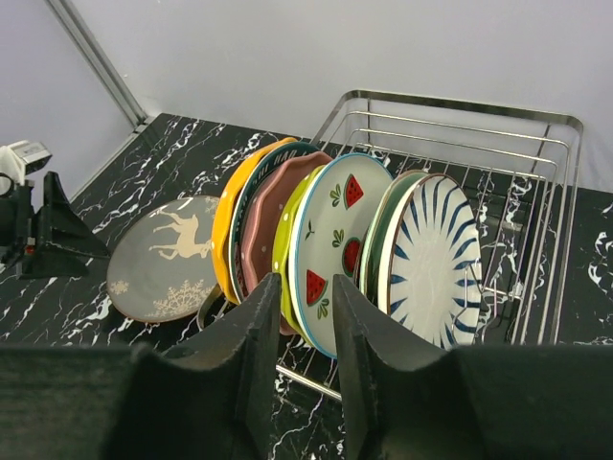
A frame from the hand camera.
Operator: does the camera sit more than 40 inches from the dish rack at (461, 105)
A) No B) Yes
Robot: A) No
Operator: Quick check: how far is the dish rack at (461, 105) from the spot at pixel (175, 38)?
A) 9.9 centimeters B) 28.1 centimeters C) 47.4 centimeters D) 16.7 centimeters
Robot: C) 47.4 centimeters
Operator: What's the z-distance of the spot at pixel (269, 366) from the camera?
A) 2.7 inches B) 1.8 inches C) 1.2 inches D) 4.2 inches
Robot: D) 4.2 inches
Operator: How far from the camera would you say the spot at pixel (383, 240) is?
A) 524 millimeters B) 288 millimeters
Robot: B) 288 millimeters
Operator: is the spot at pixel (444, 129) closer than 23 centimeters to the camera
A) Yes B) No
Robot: B) No
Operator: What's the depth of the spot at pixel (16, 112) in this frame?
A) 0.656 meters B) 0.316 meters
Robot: A) 0.656 meters
